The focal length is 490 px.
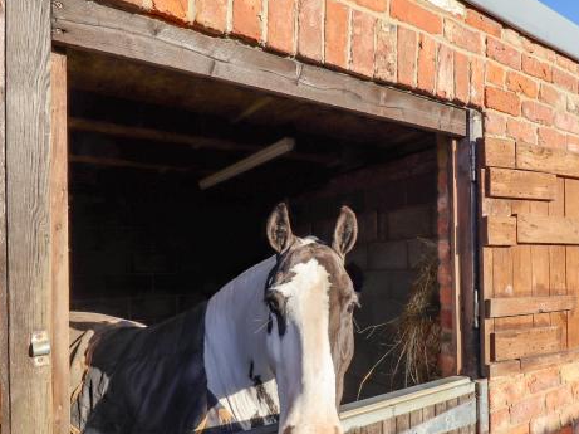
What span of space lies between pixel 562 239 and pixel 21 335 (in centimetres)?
239

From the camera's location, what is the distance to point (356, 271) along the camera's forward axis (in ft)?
9.54

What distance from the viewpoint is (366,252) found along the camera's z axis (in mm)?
4291

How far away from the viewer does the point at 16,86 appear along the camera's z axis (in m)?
1.25

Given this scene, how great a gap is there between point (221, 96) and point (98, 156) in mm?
1581

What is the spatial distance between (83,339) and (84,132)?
1553 millimetres

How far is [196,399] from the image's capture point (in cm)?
211

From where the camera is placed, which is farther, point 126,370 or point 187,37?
point 126,370

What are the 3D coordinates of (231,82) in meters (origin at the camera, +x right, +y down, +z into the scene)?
(-0.18, -0.42, 1.62)

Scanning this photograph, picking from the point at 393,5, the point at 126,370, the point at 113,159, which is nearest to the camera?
the point at 393,5

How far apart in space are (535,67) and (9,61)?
7.86 feet

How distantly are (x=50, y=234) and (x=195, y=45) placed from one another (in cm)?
70

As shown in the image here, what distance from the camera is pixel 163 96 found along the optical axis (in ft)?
8.94

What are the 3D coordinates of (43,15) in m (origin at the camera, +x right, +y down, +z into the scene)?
(-0.61, -0.49, 1.30)

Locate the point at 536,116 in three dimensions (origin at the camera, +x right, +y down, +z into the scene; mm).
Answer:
(1290, -519, 2530)

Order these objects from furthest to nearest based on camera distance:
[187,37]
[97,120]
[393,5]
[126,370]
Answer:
[97,120]
[126,370]
[393,5]
[187,37]

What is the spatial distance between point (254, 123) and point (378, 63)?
143 cm

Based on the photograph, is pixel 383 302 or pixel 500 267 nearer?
pixel 500 267

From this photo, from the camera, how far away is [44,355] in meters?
1.22

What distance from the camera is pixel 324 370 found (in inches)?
59.7

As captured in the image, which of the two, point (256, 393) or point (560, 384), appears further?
point (560, 384)

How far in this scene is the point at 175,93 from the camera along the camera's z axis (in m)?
2.69

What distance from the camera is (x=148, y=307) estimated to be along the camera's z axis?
5.70 m
